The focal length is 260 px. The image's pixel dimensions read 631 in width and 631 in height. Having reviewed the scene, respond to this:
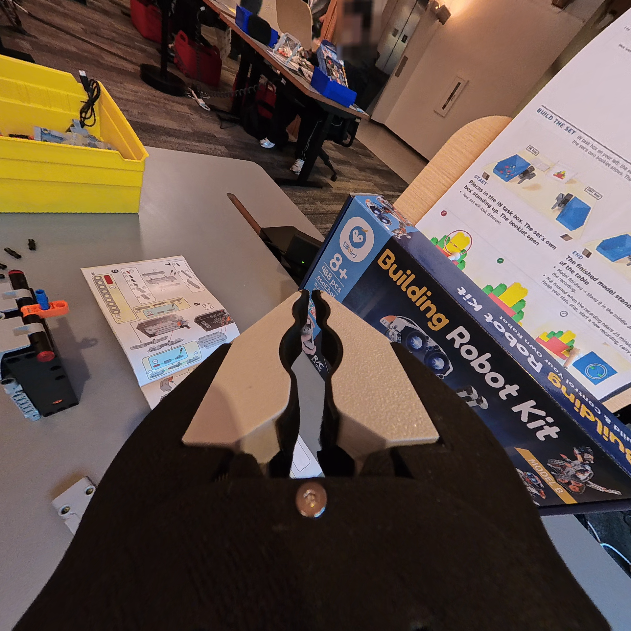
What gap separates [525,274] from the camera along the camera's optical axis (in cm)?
30.2

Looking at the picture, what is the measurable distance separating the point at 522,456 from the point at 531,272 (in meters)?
0.198

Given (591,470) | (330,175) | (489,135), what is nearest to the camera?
(591,470)

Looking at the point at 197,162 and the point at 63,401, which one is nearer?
the point at 63,401

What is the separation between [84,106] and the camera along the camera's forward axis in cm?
43.1

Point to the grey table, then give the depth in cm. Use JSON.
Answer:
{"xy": [191, 218], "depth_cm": 48.0}

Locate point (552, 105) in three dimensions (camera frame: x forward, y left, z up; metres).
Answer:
(0.273, -0.244, 0.216)

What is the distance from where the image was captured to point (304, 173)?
2.382m

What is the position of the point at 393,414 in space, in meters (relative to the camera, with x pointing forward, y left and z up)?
(0.071, -0.021, -0.026)

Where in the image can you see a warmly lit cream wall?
(484, 68)

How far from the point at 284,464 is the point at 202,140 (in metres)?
2.664

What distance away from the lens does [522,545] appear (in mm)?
48

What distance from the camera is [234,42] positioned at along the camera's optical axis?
84.35 inches

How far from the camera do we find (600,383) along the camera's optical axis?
28.9 cm

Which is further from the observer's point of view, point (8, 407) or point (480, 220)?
point (480, 220)

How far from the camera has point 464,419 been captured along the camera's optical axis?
0.069m

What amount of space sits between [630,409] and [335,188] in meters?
2.746

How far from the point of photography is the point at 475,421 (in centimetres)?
6.9

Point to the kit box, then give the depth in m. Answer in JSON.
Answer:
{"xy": [461, 348], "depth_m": 0.230}

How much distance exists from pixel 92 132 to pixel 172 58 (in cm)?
383.8
